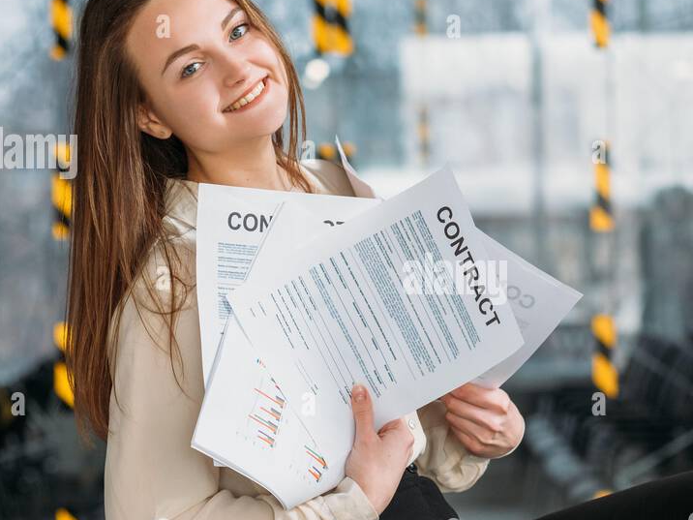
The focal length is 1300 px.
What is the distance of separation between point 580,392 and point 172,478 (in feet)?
12.3

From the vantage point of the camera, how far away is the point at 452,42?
4.98 meters

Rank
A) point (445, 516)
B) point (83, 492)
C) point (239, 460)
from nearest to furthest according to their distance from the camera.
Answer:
point (239, 460)
point (445, 516)
point (83, 492)

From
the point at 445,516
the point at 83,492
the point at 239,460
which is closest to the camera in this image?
the point at 239,460

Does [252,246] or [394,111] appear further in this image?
[394,111]

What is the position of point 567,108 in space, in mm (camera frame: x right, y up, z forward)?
(849, 581, 4970)

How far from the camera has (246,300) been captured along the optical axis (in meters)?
1.26

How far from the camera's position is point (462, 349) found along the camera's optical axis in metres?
1.27

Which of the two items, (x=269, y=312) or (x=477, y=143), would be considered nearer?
(x=269, y=312)

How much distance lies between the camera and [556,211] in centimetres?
502

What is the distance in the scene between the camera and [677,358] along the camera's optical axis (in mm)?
4899

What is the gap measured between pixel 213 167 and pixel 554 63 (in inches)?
147

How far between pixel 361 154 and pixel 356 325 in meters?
3.65

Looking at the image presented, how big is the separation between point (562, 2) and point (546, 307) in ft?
12.5

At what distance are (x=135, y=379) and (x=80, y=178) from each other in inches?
9.4

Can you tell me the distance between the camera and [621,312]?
496cm

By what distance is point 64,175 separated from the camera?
4.44 m

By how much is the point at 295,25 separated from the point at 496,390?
11.4ft

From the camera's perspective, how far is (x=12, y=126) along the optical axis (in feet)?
16.4

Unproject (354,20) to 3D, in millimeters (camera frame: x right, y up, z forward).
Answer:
(33, 872, 4805)

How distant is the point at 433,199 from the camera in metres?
1.25

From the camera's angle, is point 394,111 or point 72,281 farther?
point 394,111

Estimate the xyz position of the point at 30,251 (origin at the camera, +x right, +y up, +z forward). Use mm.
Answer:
(-1183, 30, 5002)
